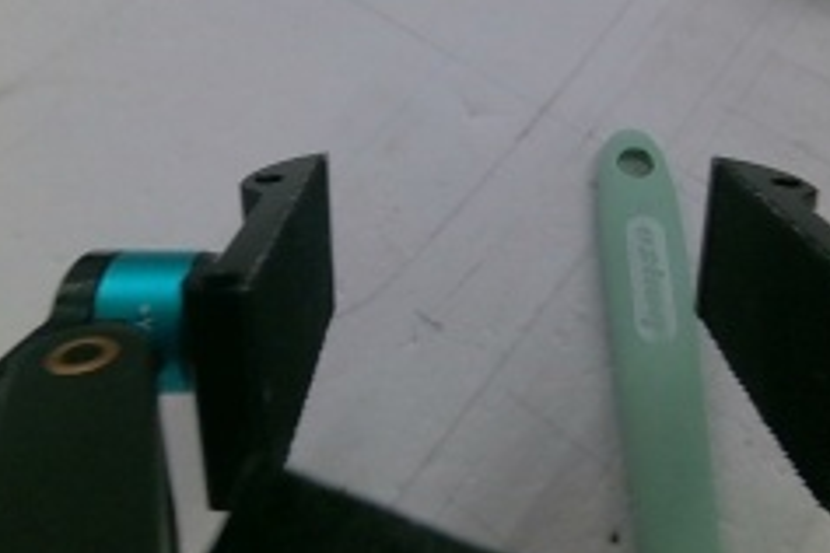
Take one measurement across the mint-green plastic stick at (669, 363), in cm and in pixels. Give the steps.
Physical span ≈ 1.5 cm
Endpoints: (613, 370), (700, 360)
Apparent span = √((700 − 613)² + (370 − 360)²) = 88 px
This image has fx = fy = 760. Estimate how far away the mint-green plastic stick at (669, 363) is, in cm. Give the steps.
Depth = focal length × physical span / apparent span = 760 × 1.5 / 88 = 13.0 cm
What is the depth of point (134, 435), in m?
0.057
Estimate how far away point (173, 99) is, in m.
0.170
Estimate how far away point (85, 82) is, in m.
0.174
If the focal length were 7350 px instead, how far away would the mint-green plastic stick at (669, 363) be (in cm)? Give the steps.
Depth = focal length × physical span / apparent span = 7350 × 1.5 / 88 = 125.3 cm
